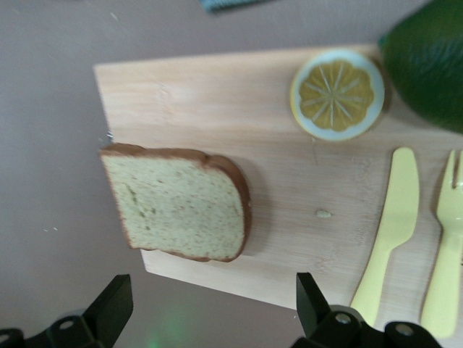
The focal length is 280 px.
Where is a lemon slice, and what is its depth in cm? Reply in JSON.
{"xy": [337, 93], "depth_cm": 18.2}
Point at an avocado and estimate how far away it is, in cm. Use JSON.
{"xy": [427, 65], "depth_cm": 11.7}
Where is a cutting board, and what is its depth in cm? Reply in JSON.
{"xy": [290, 239], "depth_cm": 24.6}
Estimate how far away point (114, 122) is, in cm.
26.5
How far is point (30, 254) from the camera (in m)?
0.47
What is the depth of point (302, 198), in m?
0.23
